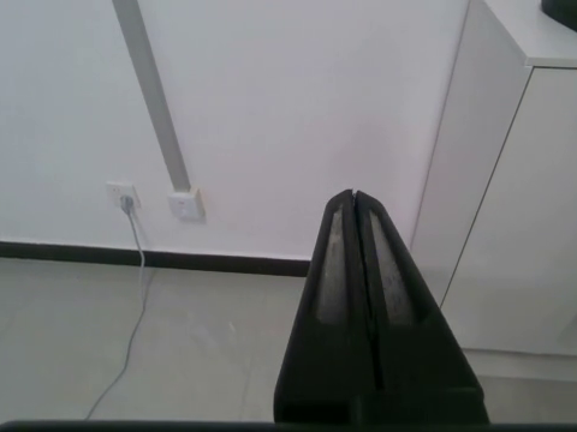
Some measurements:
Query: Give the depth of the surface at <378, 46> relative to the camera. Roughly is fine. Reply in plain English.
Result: That's 74 cm.
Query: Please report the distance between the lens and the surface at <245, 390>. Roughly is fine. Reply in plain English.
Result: Maybe 101 cm.
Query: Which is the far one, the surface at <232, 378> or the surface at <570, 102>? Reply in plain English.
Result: The surface at <232, 378> is farther.
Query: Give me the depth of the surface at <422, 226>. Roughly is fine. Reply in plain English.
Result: Somewhere near 95 cm.
